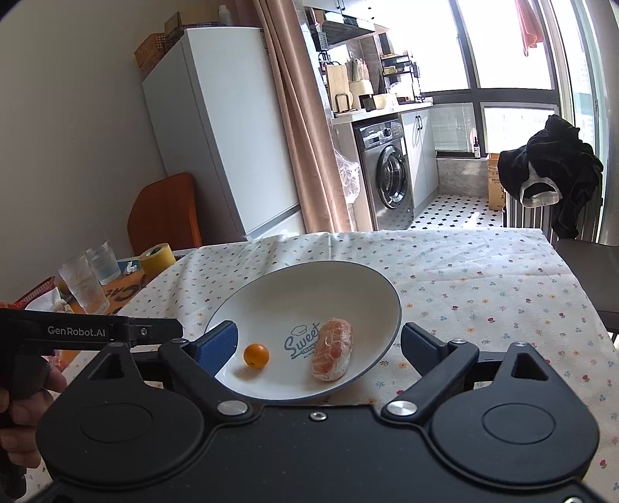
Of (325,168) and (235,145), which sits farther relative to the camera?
(325,168)

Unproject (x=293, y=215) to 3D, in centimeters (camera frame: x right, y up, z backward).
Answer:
(-10.9, 17.9, -127.5)

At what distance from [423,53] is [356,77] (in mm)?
753

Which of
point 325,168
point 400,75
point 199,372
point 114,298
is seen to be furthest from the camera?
point 400,75

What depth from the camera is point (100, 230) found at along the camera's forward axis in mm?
1072

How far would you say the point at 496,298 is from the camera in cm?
27.9

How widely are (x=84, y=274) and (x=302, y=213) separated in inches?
39.26

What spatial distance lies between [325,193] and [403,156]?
978mm

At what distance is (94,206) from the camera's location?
102.8 centimetres

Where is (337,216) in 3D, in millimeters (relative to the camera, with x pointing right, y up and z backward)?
(99, 191, -1402)

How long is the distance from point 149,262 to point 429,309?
1.790 ft

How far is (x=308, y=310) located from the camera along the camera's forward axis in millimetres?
340

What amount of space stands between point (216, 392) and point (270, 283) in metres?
0.307

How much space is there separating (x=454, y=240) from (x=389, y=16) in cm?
268.7

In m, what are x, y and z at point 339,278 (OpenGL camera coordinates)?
(0.026, -0.027, -0.349)

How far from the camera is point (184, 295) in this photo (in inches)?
17.05

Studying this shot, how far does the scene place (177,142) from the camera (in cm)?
109.5

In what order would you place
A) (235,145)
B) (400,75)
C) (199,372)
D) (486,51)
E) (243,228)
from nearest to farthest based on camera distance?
(199,372) < (235,145) < (243,228) < (486,51) < (400,75)

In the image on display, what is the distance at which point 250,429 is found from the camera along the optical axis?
0.050m

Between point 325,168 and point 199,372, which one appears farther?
point 325,168

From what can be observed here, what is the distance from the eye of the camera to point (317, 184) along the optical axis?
126.8 cm

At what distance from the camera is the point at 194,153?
41.25 inches

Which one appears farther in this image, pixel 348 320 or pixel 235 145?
pixel 235 145
